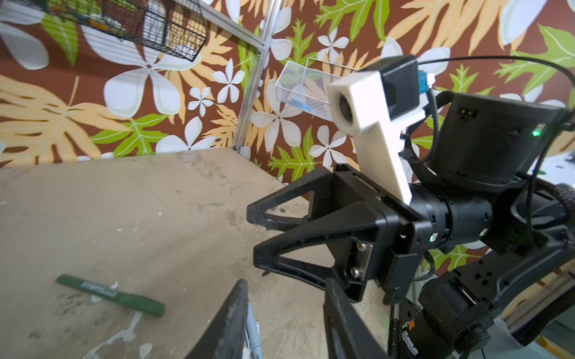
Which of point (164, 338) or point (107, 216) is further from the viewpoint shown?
point (107, 216)

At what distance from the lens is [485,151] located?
14.3 cm

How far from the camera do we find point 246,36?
25.98 inches

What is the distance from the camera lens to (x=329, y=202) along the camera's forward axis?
0.185 meters

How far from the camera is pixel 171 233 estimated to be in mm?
385

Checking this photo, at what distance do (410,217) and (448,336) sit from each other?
1.035 ft

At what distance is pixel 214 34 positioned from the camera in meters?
0.600

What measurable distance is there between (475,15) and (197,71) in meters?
0.724

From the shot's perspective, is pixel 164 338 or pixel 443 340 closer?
pixel 164 338

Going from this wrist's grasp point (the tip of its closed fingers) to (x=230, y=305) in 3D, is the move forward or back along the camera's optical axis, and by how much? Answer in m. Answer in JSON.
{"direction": "back", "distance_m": 0.019}

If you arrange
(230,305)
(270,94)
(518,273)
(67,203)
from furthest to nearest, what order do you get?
(270,94) → (67,203) → (518,273) → (230,305)

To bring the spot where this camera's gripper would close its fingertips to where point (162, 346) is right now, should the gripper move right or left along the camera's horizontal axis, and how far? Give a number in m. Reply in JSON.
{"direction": "left", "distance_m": 0.150}

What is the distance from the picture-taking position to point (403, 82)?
11.7 cm

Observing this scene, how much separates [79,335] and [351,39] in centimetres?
79.9

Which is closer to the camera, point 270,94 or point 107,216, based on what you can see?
point 107,216

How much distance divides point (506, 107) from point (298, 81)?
0.634 meters

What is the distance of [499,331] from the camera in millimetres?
495

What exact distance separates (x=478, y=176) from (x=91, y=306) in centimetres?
42.8

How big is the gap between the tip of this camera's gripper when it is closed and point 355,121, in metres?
0.095

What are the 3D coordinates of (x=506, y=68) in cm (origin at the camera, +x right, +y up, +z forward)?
(49.8, 23.1, 45.4)

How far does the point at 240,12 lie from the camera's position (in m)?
0.631

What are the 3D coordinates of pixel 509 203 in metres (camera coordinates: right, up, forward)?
(0.189, -0.021, 0.170)

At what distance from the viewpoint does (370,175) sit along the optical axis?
0.527ft

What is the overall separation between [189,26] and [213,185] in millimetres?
397

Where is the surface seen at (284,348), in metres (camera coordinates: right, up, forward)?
(-0.002, -0.233, 0.294)

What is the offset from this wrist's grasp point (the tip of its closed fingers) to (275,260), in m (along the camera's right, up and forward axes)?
(-0.006, 0.001, 0.035)

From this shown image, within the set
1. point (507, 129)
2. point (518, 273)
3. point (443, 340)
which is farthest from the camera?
point (443, 340)
